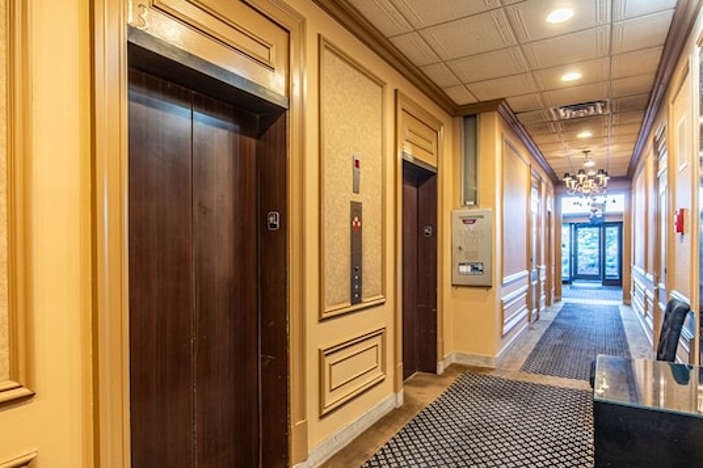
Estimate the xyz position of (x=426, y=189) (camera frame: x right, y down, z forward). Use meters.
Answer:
(0.87, -0.51, 4.96)

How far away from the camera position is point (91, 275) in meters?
1.61

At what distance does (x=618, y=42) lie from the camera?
3682 mm

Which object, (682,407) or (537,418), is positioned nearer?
(682,407)

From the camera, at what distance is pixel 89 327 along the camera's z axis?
160 centimetres

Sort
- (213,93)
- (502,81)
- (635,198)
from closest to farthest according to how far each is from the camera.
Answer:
(213,93) → (502,81) → (635,198)

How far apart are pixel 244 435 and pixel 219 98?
2.02 metres

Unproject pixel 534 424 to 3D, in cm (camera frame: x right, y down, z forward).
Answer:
(150, 156, 345)

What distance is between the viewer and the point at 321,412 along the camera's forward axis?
2853 millimetres

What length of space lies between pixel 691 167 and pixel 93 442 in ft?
13.3

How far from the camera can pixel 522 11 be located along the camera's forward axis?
317 cm

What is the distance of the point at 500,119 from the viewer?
17.9 feet

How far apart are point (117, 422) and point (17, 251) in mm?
761

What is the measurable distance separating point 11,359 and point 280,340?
1.43 meters

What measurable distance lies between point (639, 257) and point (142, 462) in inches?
367

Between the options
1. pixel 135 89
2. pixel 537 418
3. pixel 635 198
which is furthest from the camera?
pixel 635 198

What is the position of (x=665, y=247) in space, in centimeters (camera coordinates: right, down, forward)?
(338, 15, 464)

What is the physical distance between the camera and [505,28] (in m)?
3.41

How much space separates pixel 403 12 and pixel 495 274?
3.22 meters

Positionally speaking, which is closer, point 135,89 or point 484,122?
point 135,89

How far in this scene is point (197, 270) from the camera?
2.29 metres

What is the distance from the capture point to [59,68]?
5.06 ft

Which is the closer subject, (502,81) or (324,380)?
(324,380)
